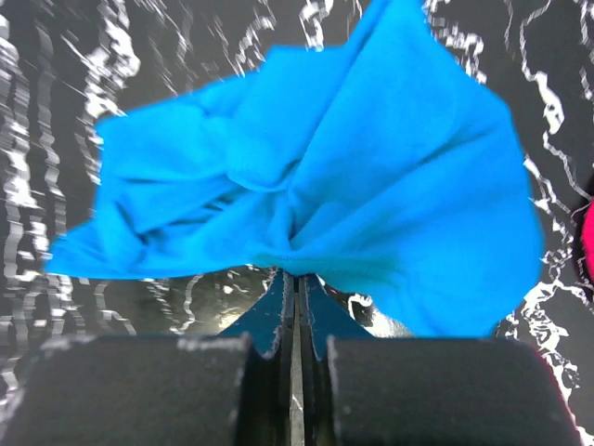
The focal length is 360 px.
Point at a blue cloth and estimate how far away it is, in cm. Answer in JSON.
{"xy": [355, 163], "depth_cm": 27.3}
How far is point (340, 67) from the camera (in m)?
0.30
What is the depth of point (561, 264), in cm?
28.0
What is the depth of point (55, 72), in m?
0.38
